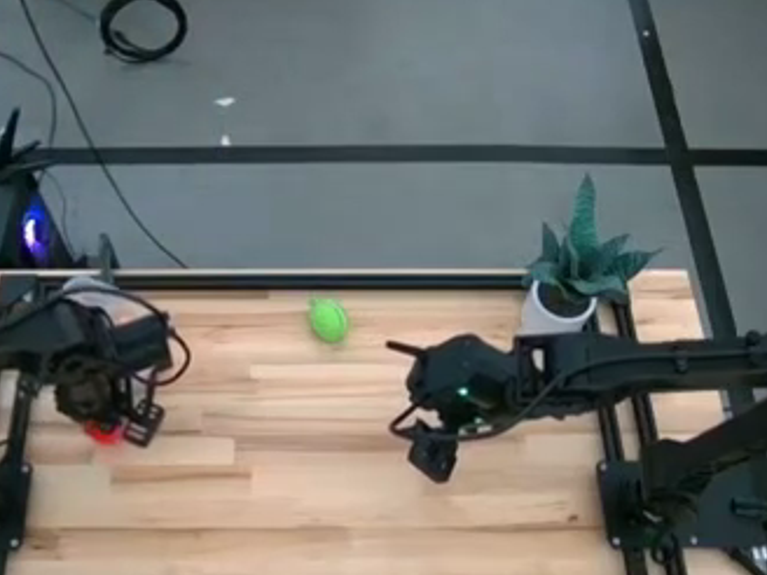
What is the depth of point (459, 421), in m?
0.844
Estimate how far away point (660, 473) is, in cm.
89.4
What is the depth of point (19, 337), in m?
0.734
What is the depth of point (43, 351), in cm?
73.2
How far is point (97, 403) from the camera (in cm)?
87.7
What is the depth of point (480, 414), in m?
0.811
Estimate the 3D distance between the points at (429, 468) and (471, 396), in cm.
11.8
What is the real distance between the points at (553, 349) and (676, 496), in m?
0.320
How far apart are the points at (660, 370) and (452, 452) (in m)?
0.240
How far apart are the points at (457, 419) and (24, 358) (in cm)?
46.7
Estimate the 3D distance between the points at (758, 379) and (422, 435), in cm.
32.9
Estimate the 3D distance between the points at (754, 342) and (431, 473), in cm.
33.9
